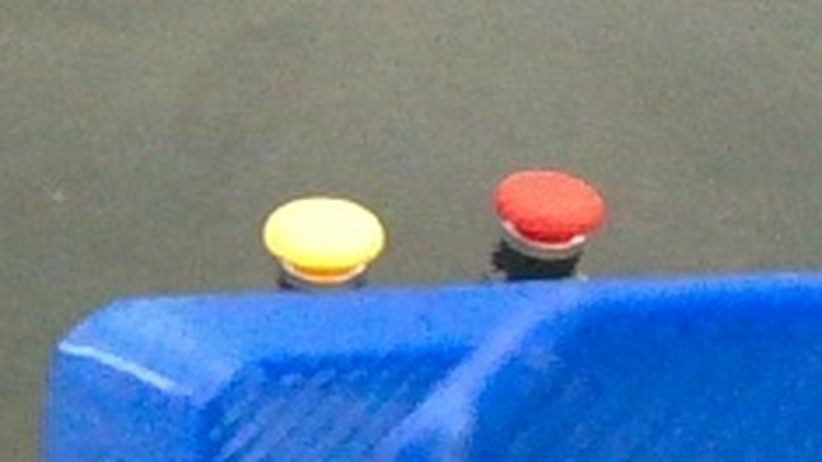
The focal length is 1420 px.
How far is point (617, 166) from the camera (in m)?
0.704
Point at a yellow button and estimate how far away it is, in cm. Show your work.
Position in the image: (327, 239)
Endpoints: (264, 239), (383, 239)
Apparent size = 383 - 264 = 119 px
True size ≈ 3.9 cm
Distance from the camera = focal length · true size / apparent size = 1420 · 3.9 / 119 = 46.5 cm
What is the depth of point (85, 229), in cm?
61.1
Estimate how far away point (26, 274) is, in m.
0.579
